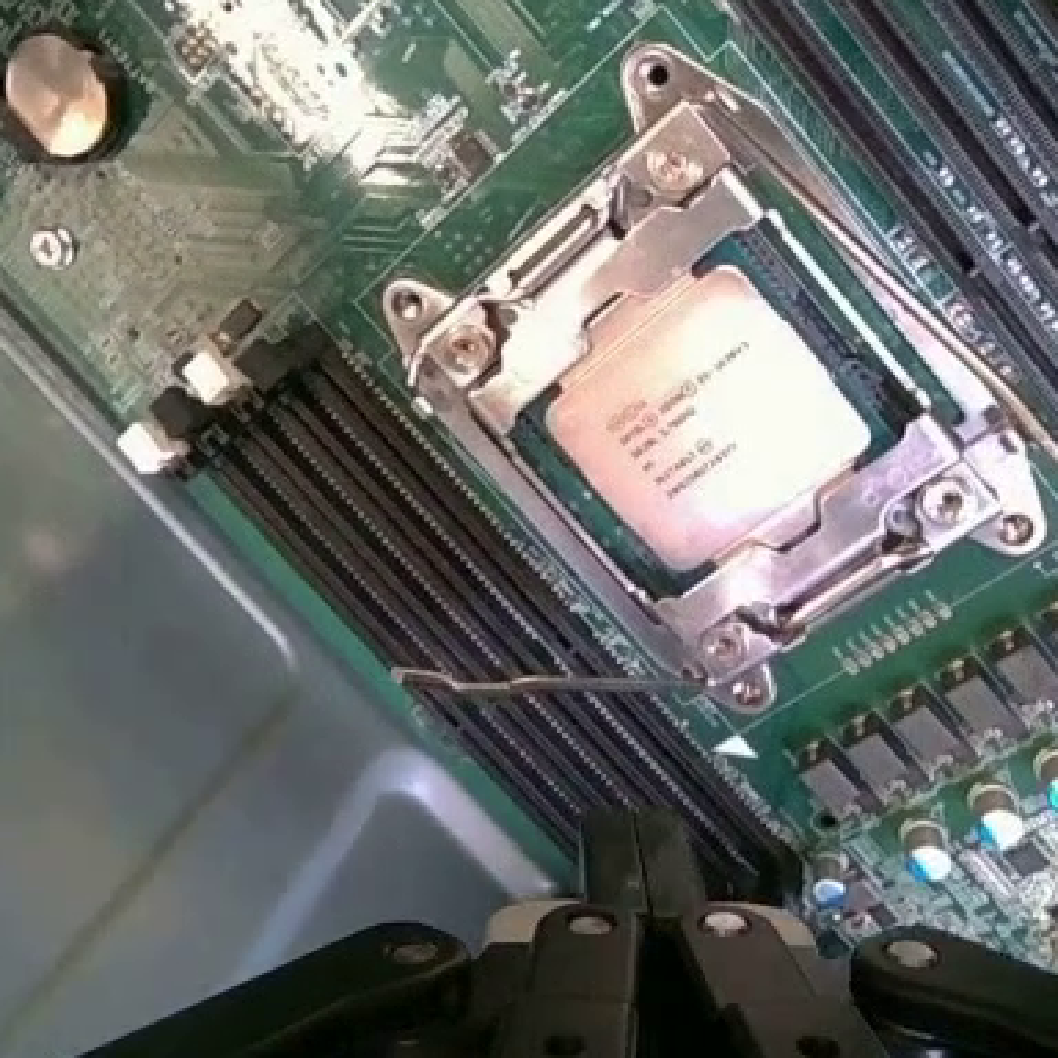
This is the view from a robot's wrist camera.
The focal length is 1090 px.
Planning a pinch grasp on the cpu: how wide is it in mm?
=> ~43 millimeters
